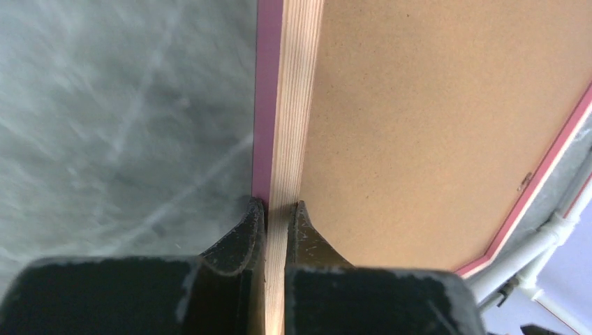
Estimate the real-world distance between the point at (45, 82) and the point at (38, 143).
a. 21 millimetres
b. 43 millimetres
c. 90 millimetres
a
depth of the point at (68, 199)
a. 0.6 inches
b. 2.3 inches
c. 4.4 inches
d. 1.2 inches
c
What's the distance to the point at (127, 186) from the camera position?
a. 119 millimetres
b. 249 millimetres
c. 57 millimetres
a
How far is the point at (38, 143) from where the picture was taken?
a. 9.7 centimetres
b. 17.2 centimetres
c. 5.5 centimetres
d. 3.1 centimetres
a
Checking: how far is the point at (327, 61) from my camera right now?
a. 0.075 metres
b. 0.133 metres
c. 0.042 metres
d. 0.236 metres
b
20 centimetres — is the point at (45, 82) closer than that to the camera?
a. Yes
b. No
a
